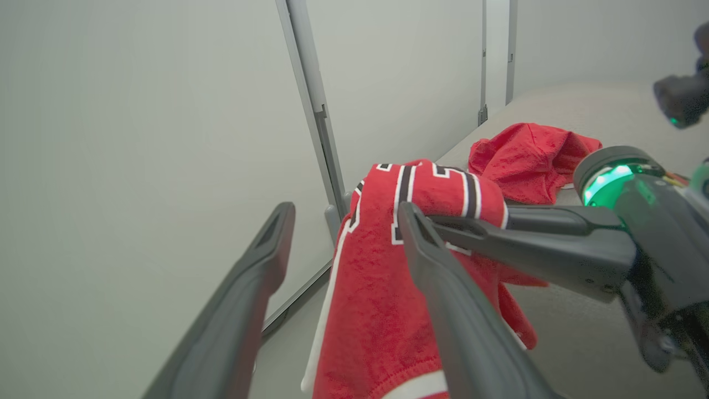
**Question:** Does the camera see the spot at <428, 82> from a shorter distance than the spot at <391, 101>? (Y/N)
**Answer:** N

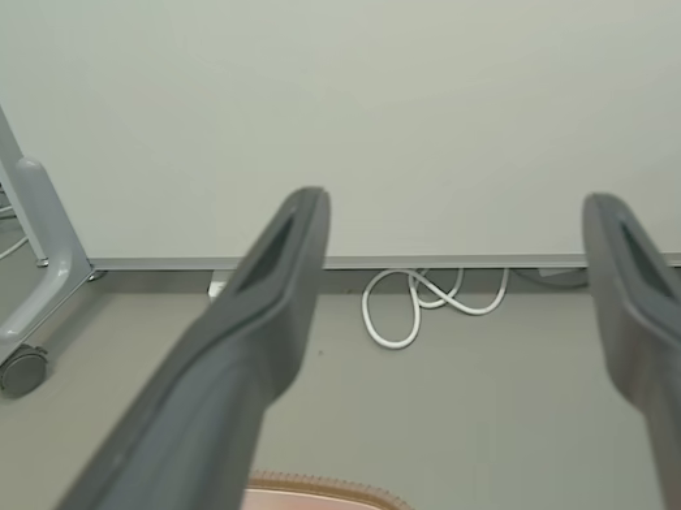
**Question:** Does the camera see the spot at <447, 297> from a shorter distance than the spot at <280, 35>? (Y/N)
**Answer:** N

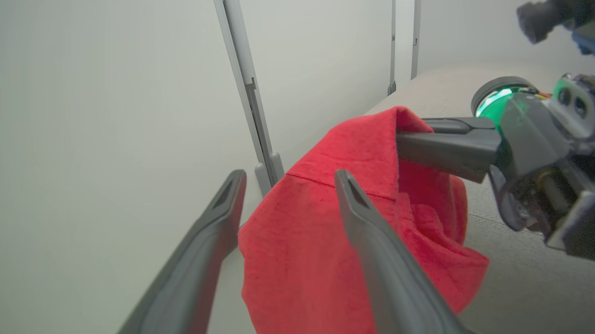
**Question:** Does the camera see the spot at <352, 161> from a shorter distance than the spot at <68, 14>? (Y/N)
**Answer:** Y

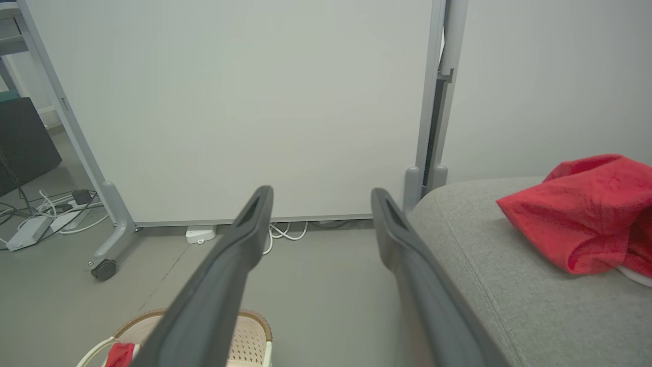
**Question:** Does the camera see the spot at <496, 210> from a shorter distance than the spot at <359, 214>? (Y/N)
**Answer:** Y

